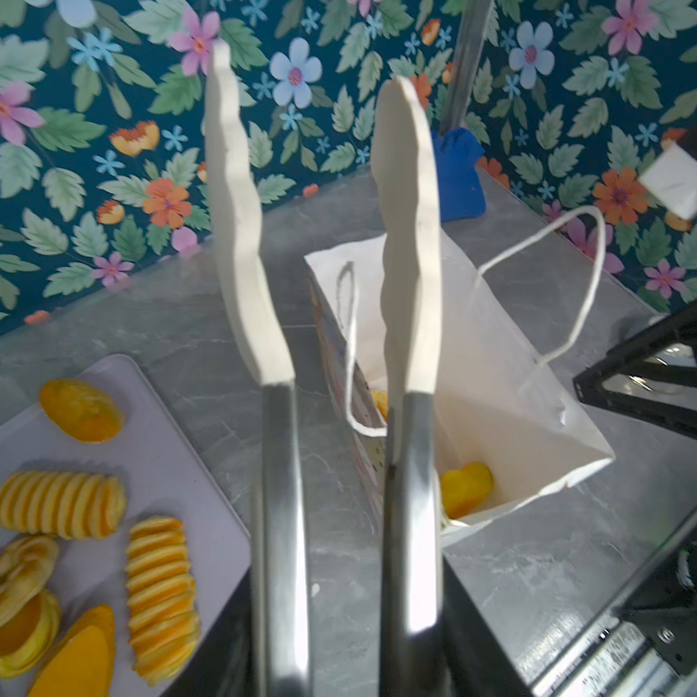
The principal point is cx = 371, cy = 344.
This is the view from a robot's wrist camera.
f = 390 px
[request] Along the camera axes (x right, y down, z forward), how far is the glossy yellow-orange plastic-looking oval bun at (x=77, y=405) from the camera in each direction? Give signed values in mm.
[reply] (-332, 59, 474)
